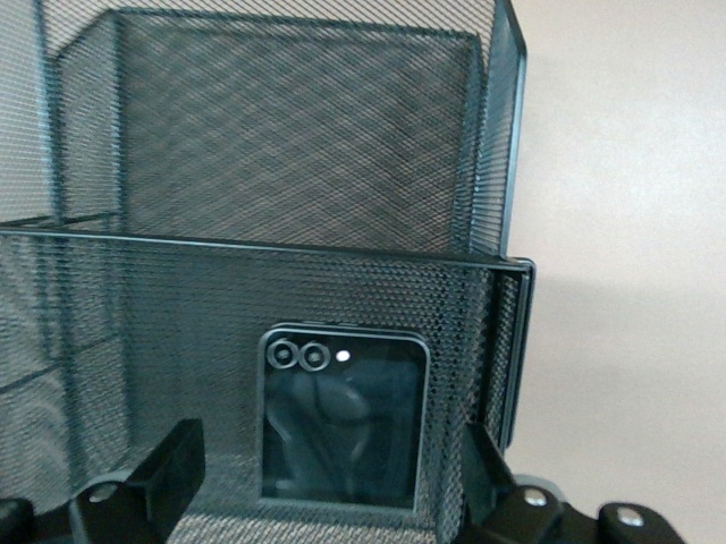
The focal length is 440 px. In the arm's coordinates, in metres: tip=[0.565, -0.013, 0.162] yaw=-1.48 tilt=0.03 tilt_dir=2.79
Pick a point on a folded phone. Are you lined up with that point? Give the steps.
Folded phone: at (343, 418)
Going straight down, the gripper lands at: (340, 405)
Offset right in the picture ≈ 0.000 m
Offset up in the picture ≈ -0.006 m
Picture right, in the arm's axes = (cos(yaw), sin(yaw)) = (cos(-1.48), sin(-1.48)) = (0.091, -0.996)
Picture up, in the arm's axes = (-sin(yaw), cos(yaw)) = (0.996, 0.091)
Move = offset right × picture right + offset up × picture up = 0.000 × (0.091, -0.996) + (-0.006) × (0.996, 0.091) = (-0.006, -0.001) m
Goal = tip + move = (0.565, -0.013) + (-0.006, -0.001) = (0.559, -0.014) m
Distance to move = √((-0.006)² + (-0.001)²) = 0.006 m
Lined up (within 0.02 m)? 0.006 < 0.02, so yes
